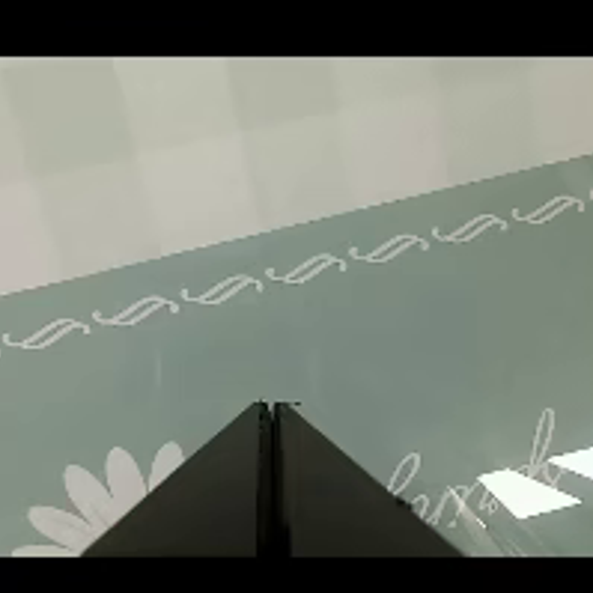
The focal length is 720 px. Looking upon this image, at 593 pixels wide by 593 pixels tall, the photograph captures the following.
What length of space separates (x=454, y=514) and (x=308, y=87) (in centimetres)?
19.8

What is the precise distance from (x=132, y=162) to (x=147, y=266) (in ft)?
0.132

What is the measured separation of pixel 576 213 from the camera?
0.309 metres

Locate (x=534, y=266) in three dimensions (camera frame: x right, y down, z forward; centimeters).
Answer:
(10.2, -1.3, 31.0)

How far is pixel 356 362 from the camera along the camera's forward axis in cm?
30.3

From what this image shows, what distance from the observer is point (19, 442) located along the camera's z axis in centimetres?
28.3

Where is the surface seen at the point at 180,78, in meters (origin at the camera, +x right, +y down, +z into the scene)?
(-0.043, -0.081, 0.268)

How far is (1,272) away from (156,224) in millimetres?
61

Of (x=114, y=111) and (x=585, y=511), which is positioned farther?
(x=585, y=511)

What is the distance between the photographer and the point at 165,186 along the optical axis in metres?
0.275

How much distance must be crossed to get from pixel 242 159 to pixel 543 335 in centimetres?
15.2

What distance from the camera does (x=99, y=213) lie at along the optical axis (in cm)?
27.2

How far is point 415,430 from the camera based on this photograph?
1.031ft

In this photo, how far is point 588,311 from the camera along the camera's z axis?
31.9 cm

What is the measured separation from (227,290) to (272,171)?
0.165 ft

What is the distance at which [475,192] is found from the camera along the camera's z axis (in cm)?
29.8

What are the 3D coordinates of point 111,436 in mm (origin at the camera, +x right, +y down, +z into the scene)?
(-75, 57, 289)

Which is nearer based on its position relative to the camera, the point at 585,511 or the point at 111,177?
the point at 111,177

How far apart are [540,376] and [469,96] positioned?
0.414 feet

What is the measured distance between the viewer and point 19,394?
0.279 m
